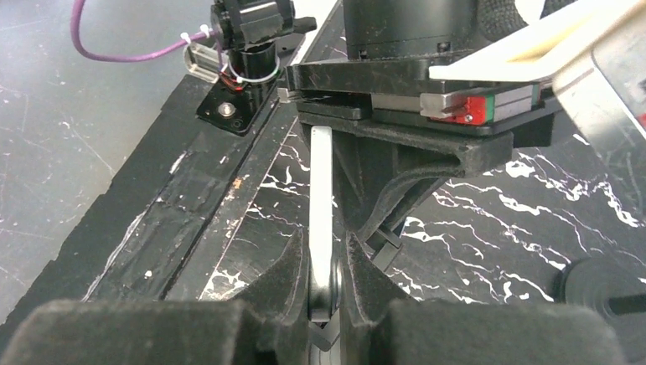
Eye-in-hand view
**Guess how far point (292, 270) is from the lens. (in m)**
0.099 m

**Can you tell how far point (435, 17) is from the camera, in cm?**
11.5 cm

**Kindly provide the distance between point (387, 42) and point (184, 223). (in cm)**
34.4 cm

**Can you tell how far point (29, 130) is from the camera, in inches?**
17.1 in

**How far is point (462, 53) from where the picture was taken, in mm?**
99 mm

